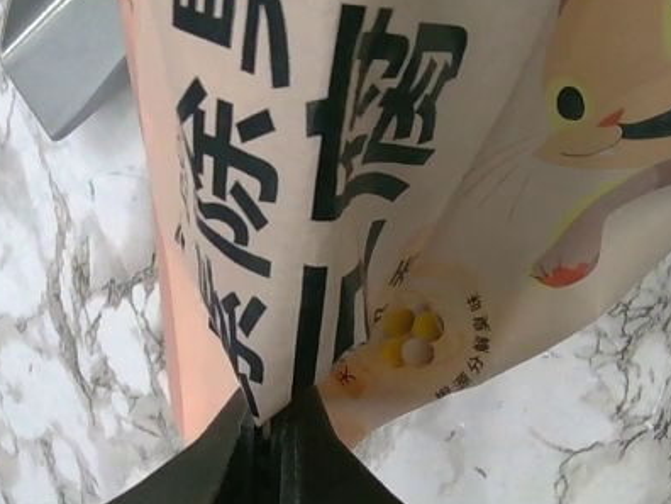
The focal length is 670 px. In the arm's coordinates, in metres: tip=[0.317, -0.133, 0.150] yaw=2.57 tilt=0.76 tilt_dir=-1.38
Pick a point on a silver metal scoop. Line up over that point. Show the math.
Silver metal scoop: pixel (61, 39)
Where the gripper would land: (478, 258)
Error right in the picture ≈ -0.193 m
Error up in the picture ≈ 0.083 m
Picture right, in the arm's axes = (cos(yaw), sin(yaw)) = (cos(2.57), sin(2.57)) = (-0.841, 0.541)
Picture up, in the arm's axes = (-sin(yaw), cos(yaw)) = (-0.541, -0.841)
Move = error right * picture right + error up * picture up = -0.193 * (-0.841, 0.541) + 0.083 * (-0.541, -0.841) = (0.117, -0.174) m
Goal = tip + move = (0.317, -0.133) + (0.117, -0.174) = (0.434, -0.307) m
Length of the move = sqrt(0.117^2 + (-0.174)^2) = 0.210 m
Already lined up (within 0.02 m)? 0.210 >= 0.02, so no
